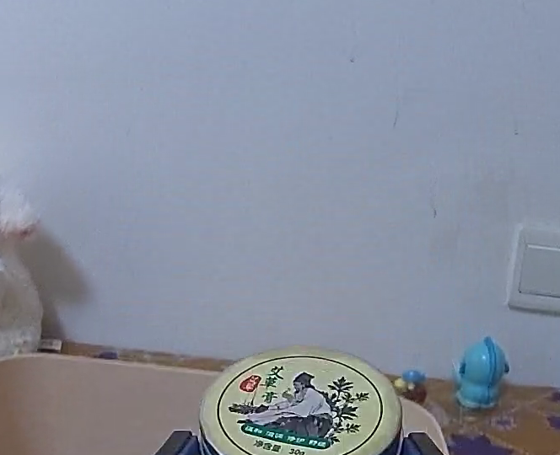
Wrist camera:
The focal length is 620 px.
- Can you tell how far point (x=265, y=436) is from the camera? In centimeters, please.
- 13.5 centimeters
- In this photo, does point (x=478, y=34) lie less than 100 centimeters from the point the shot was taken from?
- yep
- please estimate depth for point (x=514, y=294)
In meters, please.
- 0.631 meters
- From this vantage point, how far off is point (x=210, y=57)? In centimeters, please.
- 62.9 centimeters
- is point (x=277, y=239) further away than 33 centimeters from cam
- yep
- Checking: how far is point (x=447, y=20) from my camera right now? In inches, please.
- 23.1 inches
